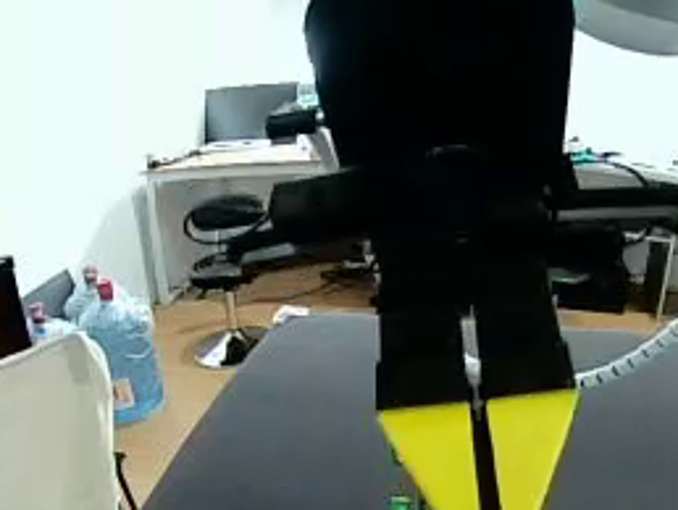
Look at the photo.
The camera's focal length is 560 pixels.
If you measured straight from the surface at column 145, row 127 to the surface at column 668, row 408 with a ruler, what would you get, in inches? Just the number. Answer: 111.2
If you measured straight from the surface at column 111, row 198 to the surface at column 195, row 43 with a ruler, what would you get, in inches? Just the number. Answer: 41.7
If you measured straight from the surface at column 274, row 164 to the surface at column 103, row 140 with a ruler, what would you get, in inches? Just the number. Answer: 34.2
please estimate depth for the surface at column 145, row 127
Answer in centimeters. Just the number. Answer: 277.2
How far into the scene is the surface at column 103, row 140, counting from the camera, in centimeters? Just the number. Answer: 247.5
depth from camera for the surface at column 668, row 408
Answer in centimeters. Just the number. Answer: 44.3
